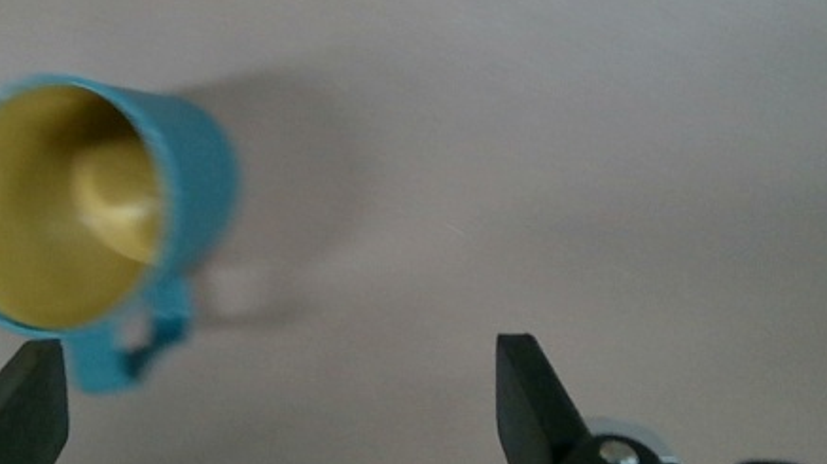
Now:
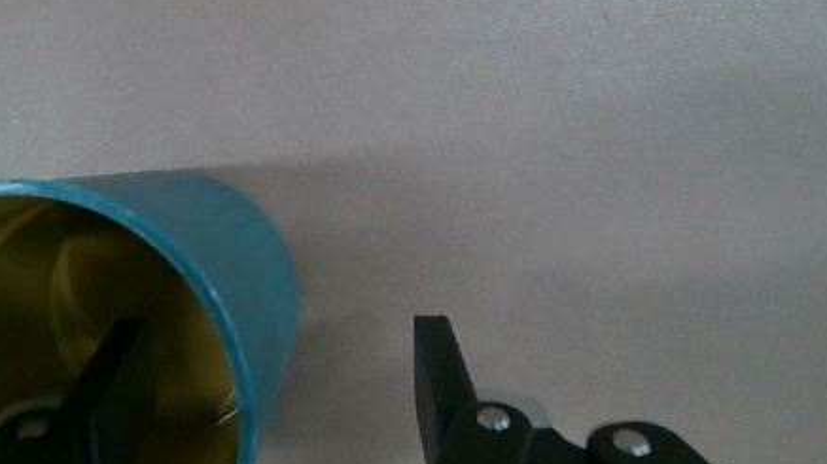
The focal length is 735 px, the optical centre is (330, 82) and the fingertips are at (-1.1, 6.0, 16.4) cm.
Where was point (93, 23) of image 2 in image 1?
[84, 11]
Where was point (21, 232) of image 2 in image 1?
[53, 139]
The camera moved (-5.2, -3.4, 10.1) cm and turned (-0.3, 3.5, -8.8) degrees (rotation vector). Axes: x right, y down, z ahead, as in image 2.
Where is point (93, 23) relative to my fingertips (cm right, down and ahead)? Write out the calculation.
In image 1: (84, 11)
Lens distortion: small
Corrected for the turn = (84, 11) rotated by (0.3, -3.5, 8.8) degrees = (47, -36)
Disparity in y = -36 - 23 = -59 px
Pixels from centre = -36 - 82 = -118 px
Depth = (focal length * move down - pixels from centre * move ahead) / disparity = (735 * (-3.4) - (-118) * 10.1) / (-59) = (-2499 - (-1191.8)) / (-59) = -1307.2 / (-59) = 22.2 cm
Right of the camera = (x - centre x) * depth / focal length = (93 - 330) * 22.2 / 735 = -7.2 cm
Down from the camera = (y - centre y) * depth / focal length = (23 - 82) * 22.2 / 735 = -1.8 cm
From the fingertips = (right, down, depth) - fingertips = (-7.2, -1.8, 22.2) - (-1.1, 6.0, 16.4) = (-6.1, -7.8, 5.8) cm
Would closing now pinch that exact spot? no
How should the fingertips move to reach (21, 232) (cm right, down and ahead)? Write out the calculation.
In image 1: (53, 139)
Lens distortion: small
Corrected for the turn = (53, 139) rotated by (0.3, -3.5, 8.8) degrees = (-5, 89)
Disparity in y = 89 - 232 = -143 px
Pixels from centre = 89 - 82 = 7 px
Depth = (focal length * move down - pixels from centre * move ahead) / disparity = (735 * (-3.4) - 7 * 10.1) / (-143) = (-2499 - 70.7) / (-143) = -2569.7 / (-143) = 18.0 cm
Right of the camera = (x - centre x) * depth / focal length = (21 - 330) * 18.0 / 735 = -7.6 cm
Down from the camera = (y - centre y) * depth / focal length = (232 - 82) * 18.0 / 735 = 3.7 cm
From the fingertips = (right, down, depth) - fingertips = (-7.6, 3.7, 18.0) - (-1.1, 6.0, 16.4) = (-6.5, -2.3, 1.6) cm
Would closing now pinch that exact spot? no
